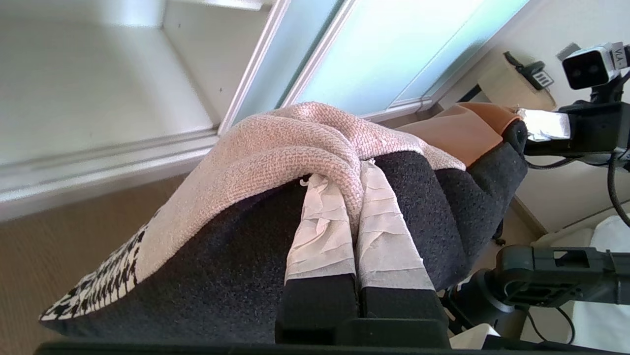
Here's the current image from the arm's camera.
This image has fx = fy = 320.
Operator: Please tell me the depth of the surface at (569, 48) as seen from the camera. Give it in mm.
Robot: 1347 mm
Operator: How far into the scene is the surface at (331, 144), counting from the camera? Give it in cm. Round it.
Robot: 13 cm
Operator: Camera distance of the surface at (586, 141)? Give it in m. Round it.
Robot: 0.34 m
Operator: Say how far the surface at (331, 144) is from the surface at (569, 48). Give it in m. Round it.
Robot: 1.72 m
